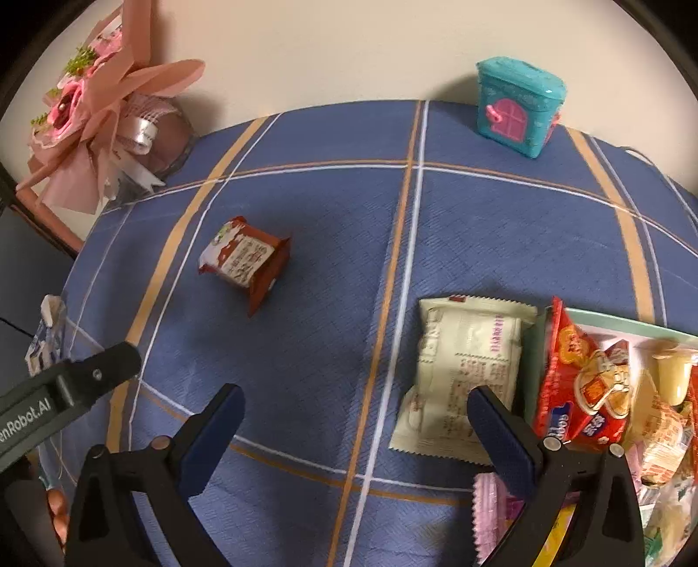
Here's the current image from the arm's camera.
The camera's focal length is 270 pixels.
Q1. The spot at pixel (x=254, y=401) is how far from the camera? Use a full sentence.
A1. From the lens, the spot at pixel (x=254, y=401) is about 0.152 m away.

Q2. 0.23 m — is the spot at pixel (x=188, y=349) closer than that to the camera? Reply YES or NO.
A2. YES

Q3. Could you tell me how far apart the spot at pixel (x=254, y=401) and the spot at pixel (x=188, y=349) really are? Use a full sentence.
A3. The vector from the spot at pixel (x=254, y=401) to the spot at pixel (x=188, y=349) has a length of 0.074 m.

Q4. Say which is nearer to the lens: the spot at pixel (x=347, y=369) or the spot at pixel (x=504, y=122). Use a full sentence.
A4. Of the spot at pixel (x=347, y=369) and the spot at pixel (x=504, y=122), the one in front from the camera's view is the spot at pixel (x=347, y=369).

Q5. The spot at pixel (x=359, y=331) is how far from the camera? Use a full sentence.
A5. The spot at pixel (x=359, y=331) lies at roughly 0.157 m from the camera.

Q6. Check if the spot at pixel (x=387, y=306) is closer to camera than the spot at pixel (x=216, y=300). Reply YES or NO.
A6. YES

